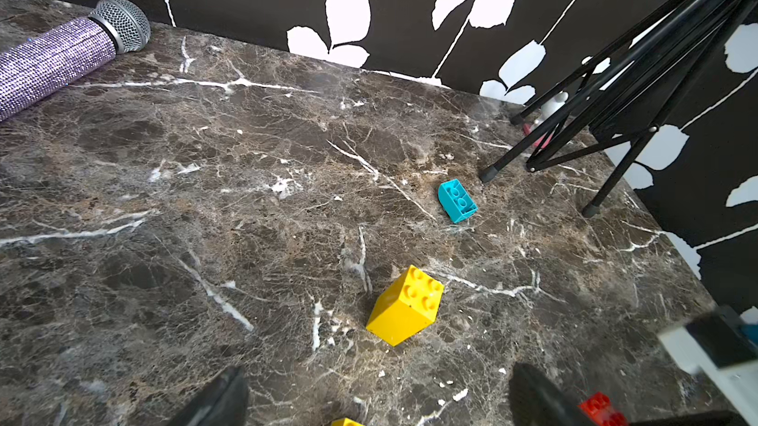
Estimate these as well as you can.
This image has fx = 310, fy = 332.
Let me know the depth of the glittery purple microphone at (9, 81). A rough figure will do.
About 26cm
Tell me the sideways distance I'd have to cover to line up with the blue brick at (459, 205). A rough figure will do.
11cm right
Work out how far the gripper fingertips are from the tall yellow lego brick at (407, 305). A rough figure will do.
About 14cm
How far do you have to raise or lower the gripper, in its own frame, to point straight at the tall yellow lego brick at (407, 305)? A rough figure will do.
8cm down
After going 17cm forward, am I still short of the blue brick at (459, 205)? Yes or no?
Yes
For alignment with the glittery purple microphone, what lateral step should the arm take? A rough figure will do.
31cm left
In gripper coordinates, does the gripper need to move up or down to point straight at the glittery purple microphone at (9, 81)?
Up
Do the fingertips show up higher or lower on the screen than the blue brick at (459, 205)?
Lower
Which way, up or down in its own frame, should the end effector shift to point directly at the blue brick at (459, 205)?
Down
